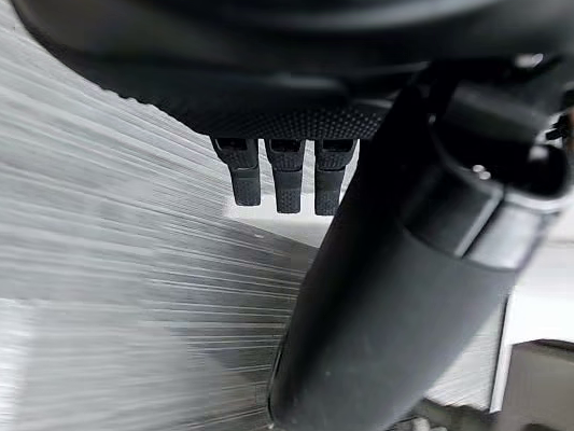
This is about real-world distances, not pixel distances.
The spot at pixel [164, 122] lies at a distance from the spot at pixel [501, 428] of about 75cm.
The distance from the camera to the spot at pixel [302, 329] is 6cm.
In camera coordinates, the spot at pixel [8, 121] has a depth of 50cm.
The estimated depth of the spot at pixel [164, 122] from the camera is 66cm.
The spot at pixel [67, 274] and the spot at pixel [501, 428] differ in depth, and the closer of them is the spot at pixel [501, 428].
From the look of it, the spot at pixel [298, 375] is 7cm from the camera.
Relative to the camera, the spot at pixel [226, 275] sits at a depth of 78cm.
